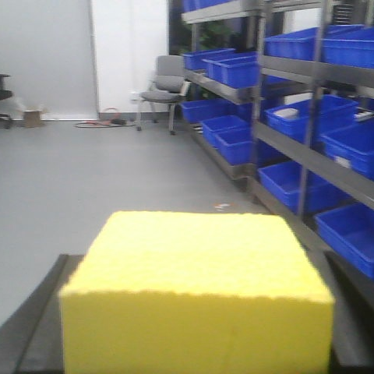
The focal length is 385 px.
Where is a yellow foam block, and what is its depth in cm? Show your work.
Position in the image: (196, 289)
Edges: (60, 292), (329, 292)
Span in pixels = 329 - 60 = 269 px
Physical span ≈ 4.9 cm
Distance from the camera = focal length · physical span / span in pixels = 385 · 4.9 / 269 = 7.0 cm
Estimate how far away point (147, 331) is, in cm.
7.1
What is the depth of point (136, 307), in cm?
7.0
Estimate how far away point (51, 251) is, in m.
2.014
